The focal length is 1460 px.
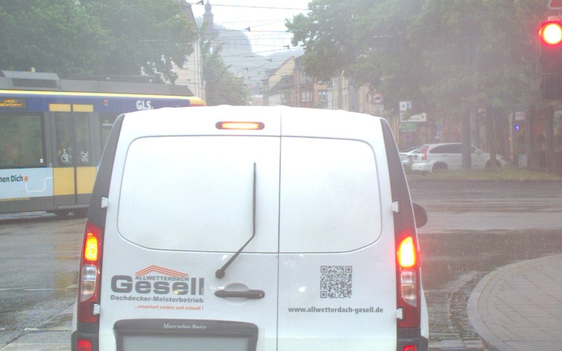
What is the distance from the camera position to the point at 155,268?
6.87 metres

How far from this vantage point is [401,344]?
22.4 ft

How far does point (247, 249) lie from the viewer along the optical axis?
270 inches

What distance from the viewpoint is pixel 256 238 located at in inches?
270

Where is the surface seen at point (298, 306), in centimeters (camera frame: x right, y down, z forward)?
(8, 61, 683)

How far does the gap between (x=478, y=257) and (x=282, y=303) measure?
0.95m

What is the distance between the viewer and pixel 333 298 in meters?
6.86

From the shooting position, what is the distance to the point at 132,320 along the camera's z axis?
6878mm

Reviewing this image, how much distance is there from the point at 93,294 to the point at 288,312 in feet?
3.00

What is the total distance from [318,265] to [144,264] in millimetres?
831

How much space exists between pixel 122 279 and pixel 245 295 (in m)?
0.59

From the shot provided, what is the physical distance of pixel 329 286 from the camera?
685cm

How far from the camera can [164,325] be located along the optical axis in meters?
6.88

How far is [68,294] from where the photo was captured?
22.5 ft

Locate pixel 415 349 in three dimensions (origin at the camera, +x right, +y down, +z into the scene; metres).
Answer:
(0.63, 0.81, 6.82)

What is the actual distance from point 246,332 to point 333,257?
534 mm

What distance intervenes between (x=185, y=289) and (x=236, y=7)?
1342 mm

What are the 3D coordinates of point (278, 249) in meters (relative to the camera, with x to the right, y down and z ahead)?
(-0.01, 0.34, 6.83)
